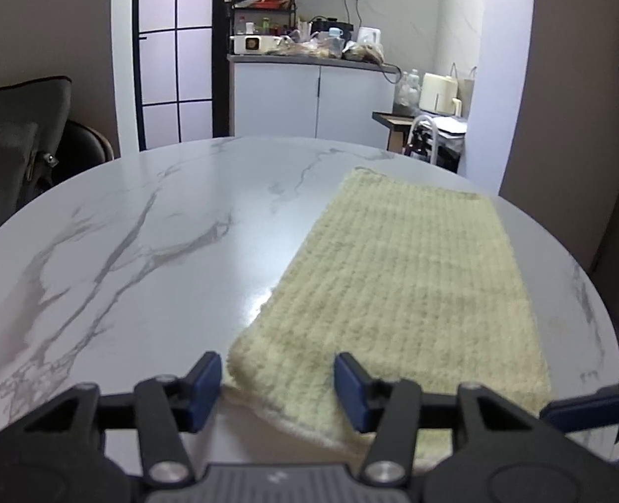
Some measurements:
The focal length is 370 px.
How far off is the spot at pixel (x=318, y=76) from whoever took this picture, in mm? Approximately 1926 mm.
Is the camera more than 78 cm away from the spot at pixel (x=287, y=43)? Yes
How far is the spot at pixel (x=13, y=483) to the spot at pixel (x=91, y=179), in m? ~0.404 m
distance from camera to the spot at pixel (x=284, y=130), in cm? The camera is 207.4 cm from the spot at pixel (x=284, y=130).
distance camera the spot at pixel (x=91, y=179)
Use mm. It's roughly 365 mm from the lens.
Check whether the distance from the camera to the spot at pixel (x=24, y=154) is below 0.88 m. Yes
